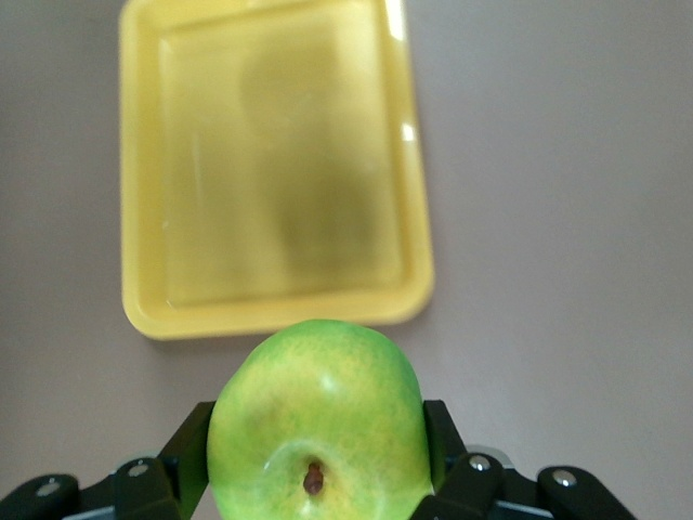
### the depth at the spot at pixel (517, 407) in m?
0.329 m

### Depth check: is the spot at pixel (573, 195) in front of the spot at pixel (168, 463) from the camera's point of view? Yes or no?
no

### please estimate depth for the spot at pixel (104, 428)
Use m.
0.381 m

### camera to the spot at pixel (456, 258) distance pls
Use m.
0.351 m

